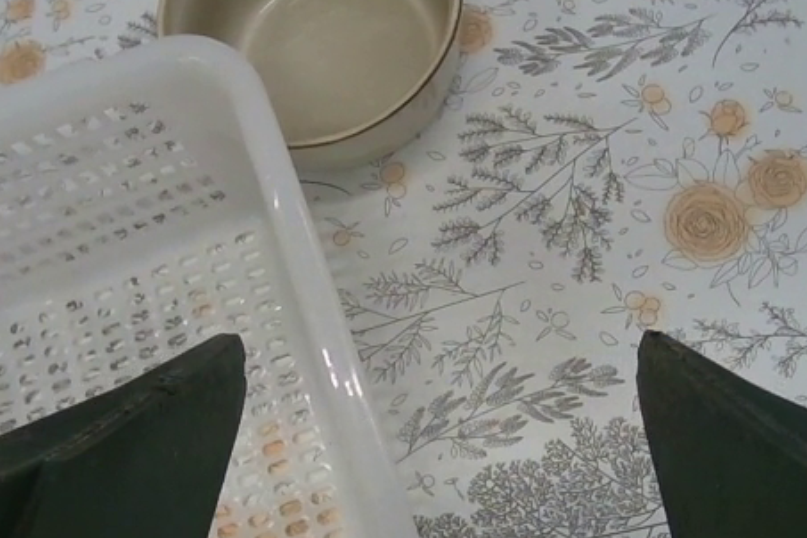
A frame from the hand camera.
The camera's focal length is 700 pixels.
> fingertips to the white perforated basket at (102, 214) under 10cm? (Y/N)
N
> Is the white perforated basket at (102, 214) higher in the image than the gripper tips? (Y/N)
Y
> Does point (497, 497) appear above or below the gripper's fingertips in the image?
below
